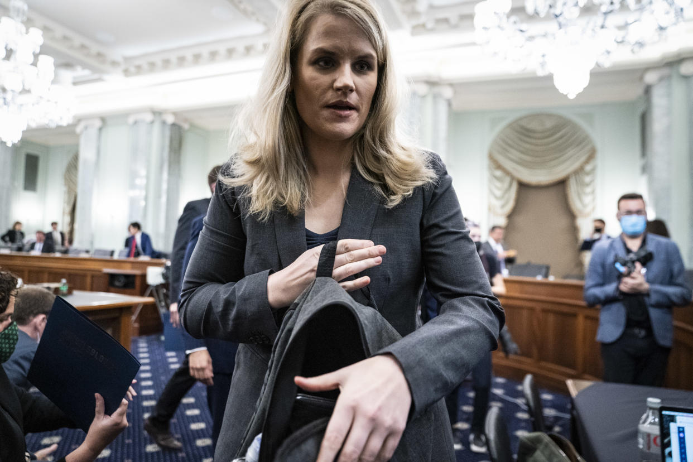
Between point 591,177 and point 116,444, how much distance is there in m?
9.53

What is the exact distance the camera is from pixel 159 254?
9.29 meters

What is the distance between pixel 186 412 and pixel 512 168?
27.9 ft

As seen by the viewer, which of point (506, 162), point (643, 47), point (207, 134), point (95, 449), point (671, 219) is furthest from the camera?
point (207, 134)

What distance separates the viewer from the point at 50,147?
16203 mm

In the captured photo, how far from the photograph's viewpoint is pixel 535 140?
393 inches

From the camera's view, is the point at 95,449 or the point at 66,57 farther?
the point at 66,57

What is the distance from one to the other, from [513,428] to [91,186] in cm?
1106

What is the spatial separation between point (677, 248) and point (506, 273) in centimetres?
341

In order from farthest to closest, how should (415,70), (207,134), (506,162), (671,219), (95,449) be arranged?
1. (207,134)
2. (506,162)
3. (415,70)
4. (671,219)
5. (95,449)

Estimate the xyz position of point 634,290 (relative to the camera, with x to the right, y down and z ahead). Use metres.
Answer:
(1.76, 0.37, 2.87)

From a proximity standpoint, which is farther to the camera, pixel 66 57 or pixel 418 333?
pixel 66 57

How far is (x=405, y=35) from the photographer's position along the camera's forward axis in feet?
25.8

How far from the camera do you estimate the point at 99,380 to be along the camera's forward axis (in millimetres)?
1085

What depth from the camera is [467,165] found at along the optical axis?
10453 millimetres

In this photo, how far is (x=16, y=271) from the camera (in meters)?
8.45

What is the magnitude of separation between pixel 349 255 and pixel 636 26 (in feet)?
16.9

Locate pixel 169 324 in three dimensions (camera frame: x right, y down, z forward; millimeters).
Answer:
(-2089, 1102, 5539)

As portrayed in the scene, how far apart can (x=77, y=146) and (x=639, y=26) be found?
53.8ft

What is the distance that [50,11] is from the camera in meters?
8.00

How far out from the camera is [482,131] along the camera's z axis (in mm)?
10453

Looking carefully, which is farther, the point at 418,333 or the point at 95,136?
the point at 95,136

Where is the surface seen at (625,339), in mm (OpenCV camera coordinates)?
(1741, 677, 2930)
